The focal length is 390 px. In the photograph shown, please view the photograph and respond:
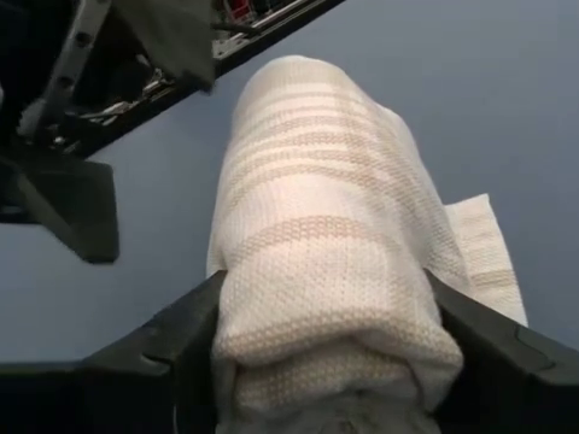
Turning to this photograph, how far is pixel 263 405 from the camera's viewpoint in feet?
0.23

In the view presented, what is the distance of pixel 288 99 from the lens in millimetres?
119

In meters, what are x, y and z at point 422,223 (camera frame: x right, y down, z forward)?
(0.035, 0.002, 0.105)

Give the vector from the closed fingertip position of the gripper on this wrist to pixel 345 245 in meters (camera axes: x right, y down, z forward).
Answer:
(0.001, -0.014, -0.032)

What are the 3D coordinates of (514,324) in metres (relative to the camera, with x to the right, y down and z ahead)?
(0.043, 0.021, 0.074)

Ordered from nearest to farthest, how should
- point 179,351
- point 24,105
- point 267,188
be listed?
point 179,351 → point 267,188 → point 24,105

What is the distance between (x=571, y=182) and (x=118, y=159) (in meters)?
0.29

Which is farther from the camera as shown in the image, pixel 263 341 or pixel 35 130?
pixel 35 130

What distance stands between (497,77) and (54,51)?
0.22 m

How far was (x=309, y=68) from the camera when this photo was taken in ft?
0.43

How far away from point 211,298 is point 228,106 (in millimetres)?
254

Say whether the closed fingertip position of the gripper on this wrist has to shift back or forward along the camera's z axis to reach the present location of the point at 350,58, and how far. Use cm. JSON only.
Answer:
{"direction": "forward", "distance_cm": 18.3}

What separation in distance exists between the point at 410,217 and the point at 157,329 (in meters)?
0.07

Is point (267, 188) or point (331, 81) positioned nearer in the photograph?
point (267, 188)

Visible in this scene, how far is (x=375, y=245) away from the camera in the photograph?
0.08m

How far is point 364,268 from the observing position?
2.89 inches

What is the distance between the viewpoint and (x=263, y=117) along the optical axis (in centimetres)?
11.7

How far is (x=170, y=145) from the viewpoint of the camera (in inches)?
11.70

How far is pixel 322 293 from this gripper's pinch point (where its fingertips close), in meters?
0.04

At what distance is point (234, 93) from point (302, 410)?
0.29 meters

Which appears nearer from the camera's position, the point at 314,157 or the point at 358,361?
the point at 358,361

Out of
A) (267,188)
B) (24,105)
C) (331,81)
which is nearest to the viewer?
(267,188)

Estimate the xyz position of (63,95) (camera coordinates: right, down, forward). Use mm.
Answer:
(-101, -54, 175)

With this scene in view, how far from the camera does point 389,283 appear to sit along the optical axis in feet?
0.24

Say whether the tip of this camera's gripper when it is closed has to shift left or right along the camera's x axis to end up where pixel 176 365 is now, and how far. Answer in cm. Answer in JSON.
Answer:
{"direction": "left", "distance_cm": 2.7}

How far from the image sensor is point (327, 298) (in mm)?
68

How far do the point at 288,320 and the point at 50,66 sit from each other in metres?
0.17
